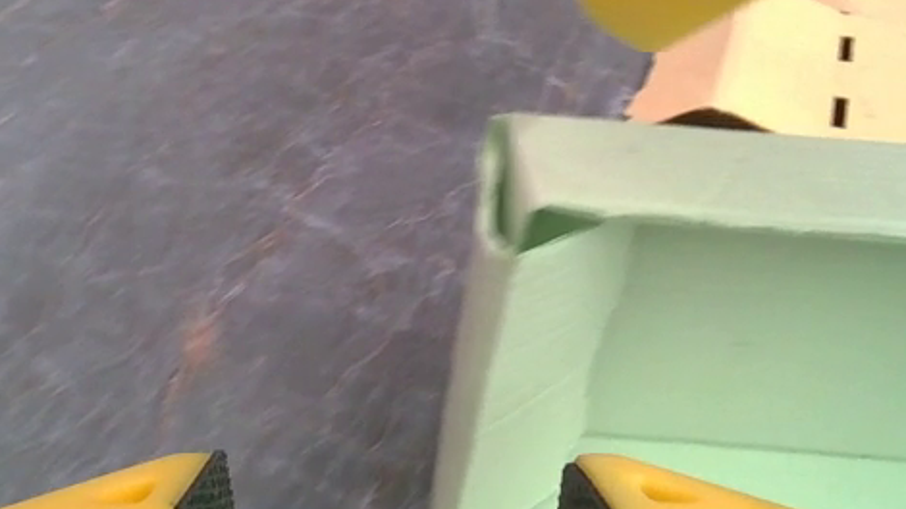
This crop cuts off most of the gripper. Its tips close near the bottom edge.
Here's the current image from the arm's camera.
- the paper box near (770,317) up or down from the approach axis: down
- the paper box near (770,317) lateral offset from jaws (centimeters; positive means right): 8.7
